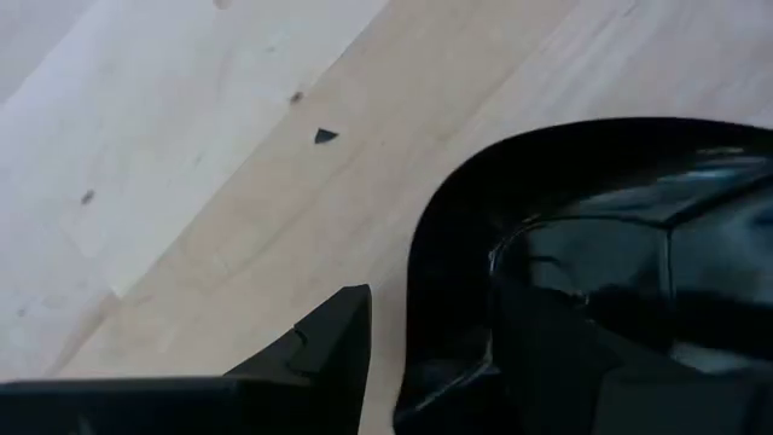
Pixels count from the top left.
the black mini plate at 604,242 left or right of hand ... right
